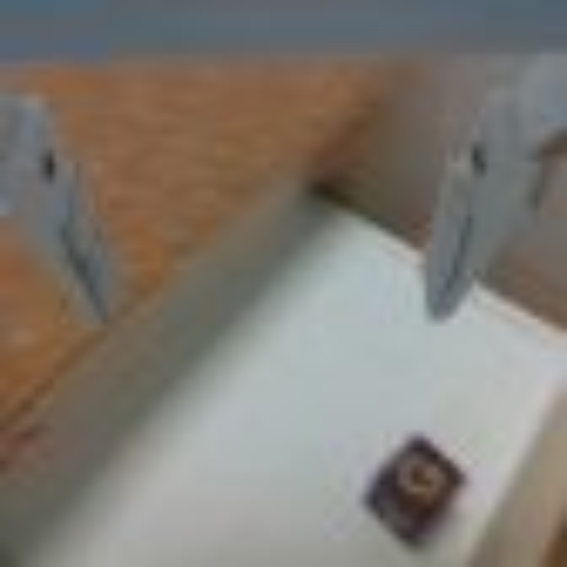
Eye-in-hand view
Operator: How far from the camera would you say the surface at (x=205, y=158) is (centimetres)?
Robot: Approximately 35.4 centimetres.
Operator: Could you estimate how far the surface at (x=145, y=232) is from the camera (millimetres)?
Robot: It's roughly 324 millimetres from the lens.
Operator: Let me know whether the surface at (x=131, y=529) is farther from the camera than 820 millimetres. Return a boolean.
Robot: False
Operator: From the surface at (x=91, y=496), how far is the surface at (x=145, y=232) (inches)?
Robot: Straight line: 5.5 inches.
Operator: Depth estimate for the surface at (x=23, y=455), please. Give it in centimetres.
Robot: 28.5 centimetres, roughly.
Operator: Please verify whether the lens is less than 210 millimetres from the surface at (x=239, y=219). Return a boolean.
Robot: False
